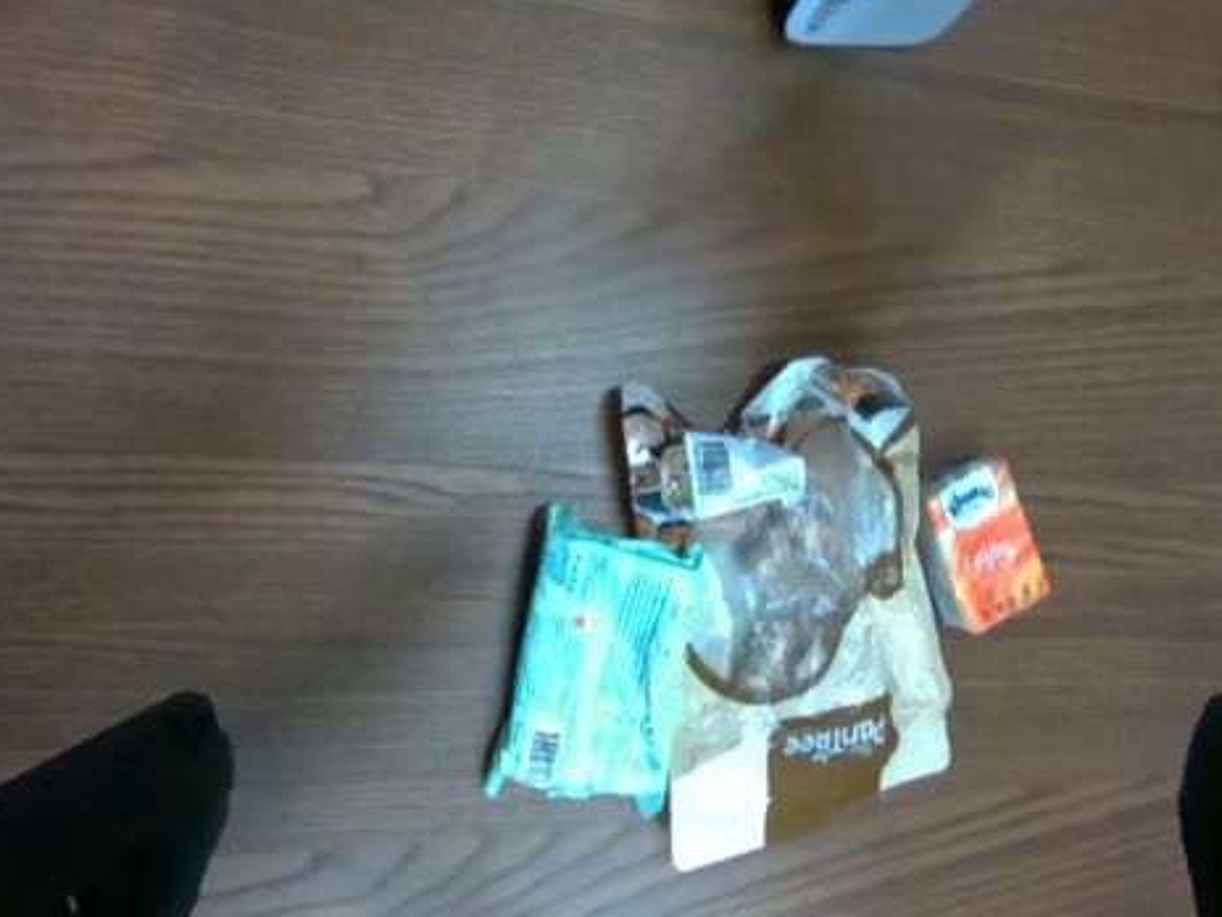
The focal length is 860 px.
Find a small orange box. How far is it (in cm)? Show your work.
Position in the image: (981, 544)
Opposite edges: (950, 476), (1001, 620)
Apparent size = sqrt((1001 - 950)^2 + (620 - 476)^2) = 153 px
Physical size ≈ 7.6 cm
Depth = focal length * physical size / apparent size = 860 * 7.6 / 153 = 42.7 cm
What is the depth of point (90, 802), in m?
0.073
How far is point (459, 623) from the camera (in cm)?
37.1
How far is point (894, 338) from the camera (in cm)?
43.1
